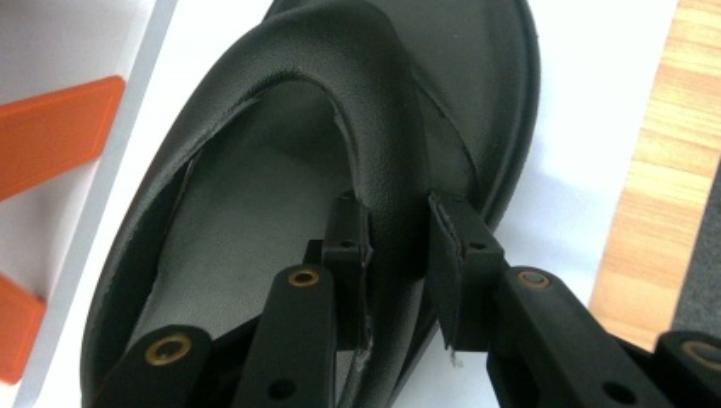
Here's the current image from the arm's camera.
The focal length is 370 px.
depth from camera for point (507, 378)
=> Somewhere near 6.9 centimetres.
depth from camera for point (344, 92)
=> Somewhere near 9.7 centimetres.
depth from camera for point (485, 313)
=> Somewhere near 7.8 centimetres.
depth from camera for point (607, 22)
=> Somewhere near 16.2 centimetres.
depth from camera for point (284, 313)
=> Somewhere near 6.2 centimetres.
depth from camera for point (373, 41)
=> Somewhere near 9.9 centimetres.
